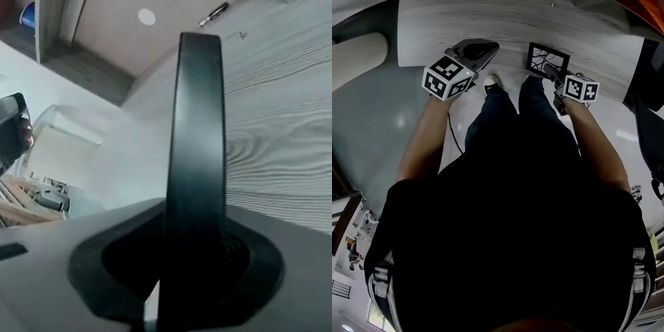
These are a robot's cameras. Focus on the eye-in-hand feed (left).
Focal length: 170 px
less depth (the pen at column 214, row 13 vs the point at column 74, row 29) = the pen at column 214, row 13
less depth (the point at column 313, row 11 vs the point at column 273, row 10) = the point at column 313, row 11
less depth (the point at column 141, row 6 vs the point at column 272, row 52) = the point at column 272, row 52
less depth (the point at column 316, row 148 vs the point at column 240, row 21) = the point at column 316, row 148
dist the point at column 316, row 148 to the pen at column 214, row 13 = 360mm
